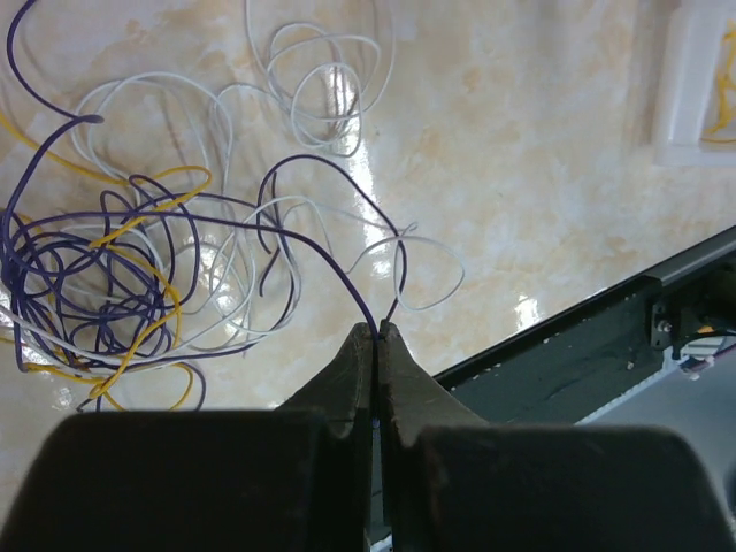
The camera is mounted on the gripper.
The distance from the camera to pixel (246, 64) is 23.2 centimetres.
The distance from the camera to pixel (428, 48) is 27.0 centimetres.
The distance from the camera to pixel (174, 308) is 25.3 centimetres.
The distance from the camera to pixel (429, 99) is 28.1 centimetres.
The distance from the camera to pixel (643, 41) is 34.0 centimetres.
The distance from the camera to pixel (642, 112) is 36.3 centimetres.
